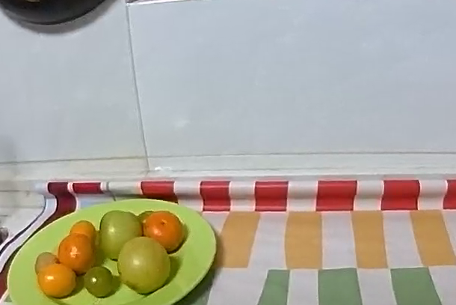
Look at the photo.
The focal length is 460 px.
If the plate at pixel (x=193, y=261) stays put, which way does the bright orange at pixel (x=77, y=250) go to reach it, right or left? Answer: right
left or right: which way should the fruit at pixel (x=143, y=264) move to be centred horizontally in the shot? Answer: right
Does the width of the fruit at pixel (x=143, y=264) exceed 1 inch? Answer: Yes.
